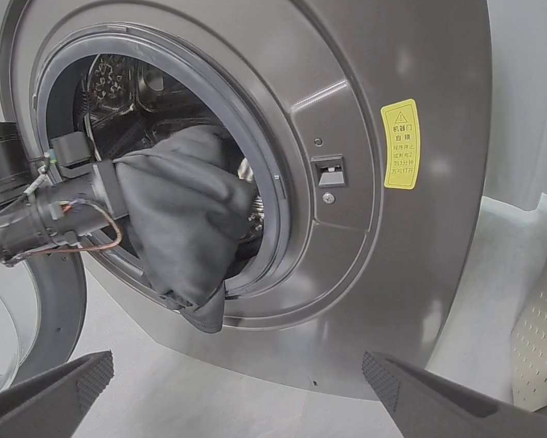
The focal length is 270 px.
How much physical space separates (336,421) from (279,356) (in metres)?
0.194

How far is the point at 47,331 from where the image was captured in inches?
12.56

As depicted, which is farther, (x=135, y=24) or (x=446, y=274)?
(x=446, y=274)

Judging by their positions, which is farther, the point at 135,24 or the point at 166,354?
the point at 166,354

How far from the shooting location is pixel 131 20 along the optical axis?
0.470ft

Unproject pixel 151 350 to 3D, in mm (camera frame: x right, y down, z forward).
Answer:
(-324, 363, 636)

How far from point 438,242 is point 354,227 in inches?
2.50

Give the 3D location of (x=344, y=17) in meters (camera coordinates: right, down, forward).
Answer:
(0.038, -0.100, 0.114)

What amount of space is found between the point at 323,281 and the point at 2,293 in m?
0.384

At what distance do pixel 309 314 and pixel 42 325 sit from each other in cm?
41.0

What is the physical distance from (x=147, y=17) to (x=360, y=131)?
15.9 cm

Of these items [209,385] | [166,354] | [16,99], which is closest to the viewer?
[16,99]

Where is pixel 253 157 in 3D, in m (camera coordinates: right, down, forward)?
(-0.014, -0.044, 0.188)

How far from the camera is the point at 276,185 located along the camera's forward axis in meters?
0.196

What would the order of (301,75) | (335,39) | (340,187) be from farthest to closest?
(340,187) > (301,75) > (335,39)

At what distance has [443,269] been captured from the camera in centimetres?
19.6

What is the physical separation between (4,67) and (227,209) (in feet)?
1.036

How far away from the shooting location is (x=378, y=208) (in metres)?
0.182

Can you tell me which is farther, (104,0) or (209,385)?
(209,385)

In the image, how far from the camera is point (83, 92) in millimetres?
255

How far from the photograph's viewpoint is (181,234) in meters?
0.211

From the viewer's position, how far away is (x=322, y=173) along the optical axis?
182 millimetres

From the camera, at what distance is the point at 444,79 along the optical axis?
11.8 centimetres
